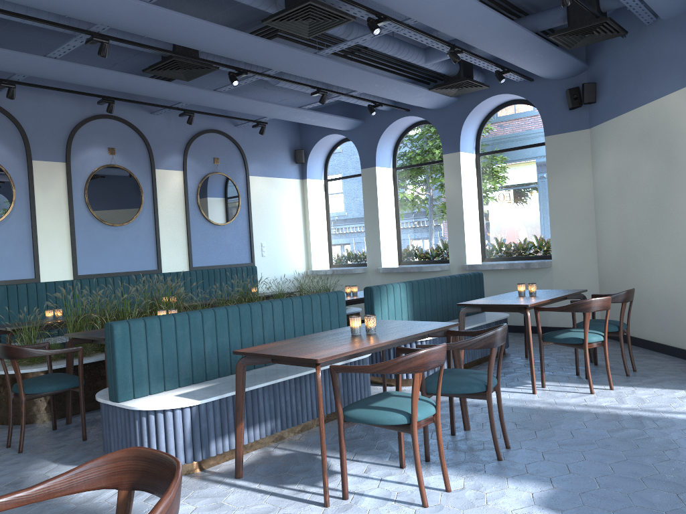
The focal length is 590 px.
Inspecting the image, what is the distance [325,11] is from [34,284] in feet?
16.1

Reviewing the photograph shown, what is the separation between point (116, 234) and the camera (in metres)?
8.23

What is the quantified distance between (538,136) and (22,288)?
7169mm

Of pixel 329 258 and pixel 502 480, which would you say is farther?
pixel 329 258

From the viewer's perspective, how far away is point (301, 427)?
4331 millimetres

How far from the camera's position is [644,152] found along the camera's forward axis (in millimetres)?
6469

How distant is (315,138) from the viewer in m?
10.8

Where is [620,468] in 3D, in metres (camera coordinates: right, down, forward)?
(1.55, 1.18, 3.31)

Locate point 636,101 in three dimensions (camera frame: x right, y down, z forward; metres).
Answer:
(3.24, -1.72, 6.56)

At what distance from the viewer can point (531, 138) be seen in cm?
865

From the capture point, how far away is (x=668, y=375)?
17.6 feet

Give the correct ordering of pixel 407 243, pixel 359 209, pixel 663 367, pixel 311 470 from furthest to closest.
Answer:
pixel 359 209, pixel 407 243, pixel 663 367, pixel 311 470

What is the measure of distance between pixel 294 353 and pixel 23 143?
19.1 feet

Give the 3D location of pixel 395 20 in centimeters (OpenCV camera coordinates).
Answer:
(50, -226, 566)

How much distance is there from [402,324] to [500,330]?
848 mm

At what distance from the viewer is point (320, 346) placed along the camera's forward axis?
347 cm

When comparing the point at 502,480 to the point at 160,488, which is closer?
the point at 160,488

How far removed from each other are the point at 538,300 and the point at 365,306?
158 centimetres

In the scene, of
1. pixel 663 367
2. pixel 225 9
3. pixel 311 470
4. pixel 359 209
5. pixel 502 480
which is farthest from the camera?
pixel 359 209

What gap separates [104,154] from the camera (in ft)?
26.7

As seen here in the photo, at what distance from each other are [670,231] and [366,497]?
15.3 ft

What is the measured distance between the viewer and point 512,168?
29.1 feet

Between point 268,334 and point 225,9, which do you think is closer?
point 268,334
